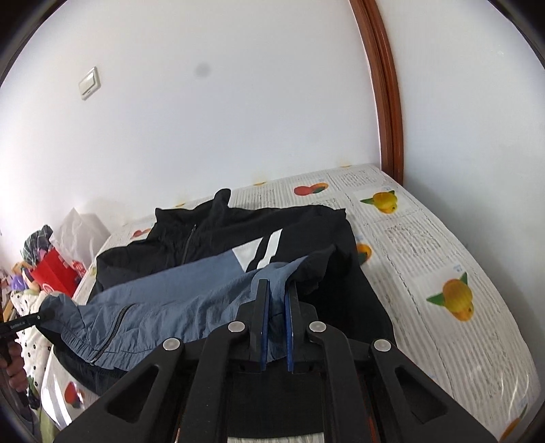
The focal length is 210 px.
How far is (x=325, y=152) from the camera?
21.23 inches

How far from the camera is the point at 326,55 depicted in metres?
0.370

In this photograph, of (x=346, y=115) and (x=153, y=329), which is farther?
(x=346, y=115)

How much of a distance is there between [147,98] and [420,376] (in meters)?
0.637

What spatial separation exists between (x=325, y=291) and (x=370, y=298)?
5.2 centimetres

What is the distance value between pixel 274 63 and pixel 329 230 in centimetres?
42.0

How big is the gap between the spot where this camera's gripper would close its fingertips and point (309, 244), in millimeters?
176

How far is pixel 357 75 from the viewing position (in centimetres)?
39.8

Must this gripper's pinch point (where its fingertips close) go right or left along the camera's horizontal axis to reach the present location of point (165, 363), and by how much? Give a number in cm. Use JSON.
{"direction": "left", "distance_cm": 3.7}

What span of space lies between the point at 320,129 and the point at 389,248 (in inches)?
14.45

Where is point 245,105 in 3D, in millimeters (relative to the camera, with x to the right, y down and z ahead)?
(-75, -316, 456)

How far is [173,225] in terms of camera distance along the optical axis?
1.444ft

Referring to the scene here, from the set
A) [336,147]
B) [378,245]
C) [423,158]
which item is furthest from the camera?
[336,147]

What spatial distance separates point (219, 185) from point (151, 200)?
244mm

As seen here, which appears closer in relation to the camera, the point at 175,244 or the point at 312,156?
the point at 175,244

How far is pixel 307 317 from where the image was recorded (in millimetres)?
85

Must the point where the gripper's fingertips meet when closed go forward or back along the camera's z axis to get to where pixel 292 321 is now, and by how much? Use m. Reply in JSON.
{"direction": "back", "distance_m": 0.049}

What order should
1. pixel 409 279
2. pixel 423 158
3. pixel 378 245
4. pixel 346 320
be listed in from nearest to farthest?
pixel 346 320 < pixel 409 279 < pixel 378 245 < pixel 423 158

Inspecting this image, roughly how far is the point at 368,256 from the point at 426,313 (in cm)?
12.2

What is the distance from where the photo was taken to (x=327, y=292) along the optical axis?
22.3cm

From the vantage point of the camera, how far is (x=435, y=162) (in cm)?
35.8

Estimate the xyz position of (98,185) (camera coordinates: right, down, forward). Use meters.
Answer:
(-0.573, -0.151, 0.488)

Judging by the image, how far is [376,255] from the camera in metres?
0.282

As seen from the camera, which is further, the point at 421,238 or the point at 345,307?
the point at 421,238

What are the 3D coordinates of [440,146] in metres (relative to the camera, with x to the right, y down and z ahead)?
(0.358, -0.186, 0.324)

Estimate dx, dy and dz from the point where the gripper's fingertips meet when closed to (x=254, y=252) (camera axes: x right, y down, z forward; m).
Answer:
(-0.033, -0.005, 0.192)

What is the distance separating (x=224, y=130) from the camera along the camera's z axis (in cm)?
49.1
